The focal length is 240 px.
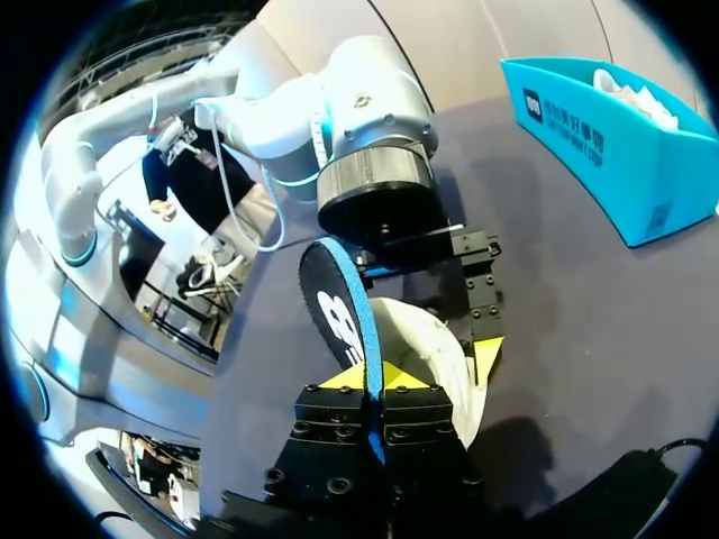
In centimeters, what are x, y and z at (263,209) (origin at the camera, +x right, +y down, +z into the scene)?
(-56.9, -34.0, 107.7)

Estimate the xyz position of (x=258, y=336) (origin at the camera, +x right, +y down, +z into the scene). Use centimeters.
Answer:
(-18.5, 9.6, 33.7)

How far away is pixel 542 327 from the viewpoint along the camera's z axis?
0.163 meters

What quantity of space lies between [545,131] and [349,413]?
42.7 cm

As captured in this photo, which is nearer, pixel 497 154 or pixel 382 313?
pixel 382 313

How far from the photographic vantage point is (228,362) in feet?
1.117

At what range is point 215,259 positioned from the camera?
170.0cm

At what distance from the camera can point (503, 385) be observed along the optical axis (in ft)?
0.508

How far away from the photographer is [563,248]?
18.6 cm

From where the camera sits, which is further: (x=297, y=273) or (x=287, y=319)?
(x=297, y=273)

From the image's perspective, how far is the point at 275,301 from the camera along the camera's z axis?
366mm

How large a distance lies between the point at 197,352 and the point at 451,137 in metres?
1.420

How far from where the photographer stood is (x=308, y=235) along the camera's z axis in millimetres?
435

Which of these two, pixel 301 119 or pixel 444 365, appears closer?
pixel 444 365

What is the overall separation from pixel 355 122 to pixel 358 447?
203 millimetres

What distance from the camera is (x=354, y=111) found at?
0.160 meters

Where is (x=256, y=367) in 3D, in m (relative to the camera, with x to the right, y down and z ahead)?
(-0.175, 0.135, 0.299)

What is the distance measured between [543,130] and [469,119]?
0.757 ft

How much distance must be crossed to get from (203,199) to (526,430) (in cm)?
134.8

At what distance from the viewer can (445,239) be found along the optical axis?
15.7 cm

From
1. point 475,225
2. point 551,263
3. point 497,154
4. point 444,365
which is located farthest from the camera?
point 497,154

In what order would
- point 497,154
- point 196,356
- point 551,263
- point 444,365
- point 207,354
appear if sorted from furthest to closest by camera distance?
point 207,354, point 196,356, point 497,154, point 551,263, point 444,365

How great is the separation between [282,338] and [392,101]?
0.312 m
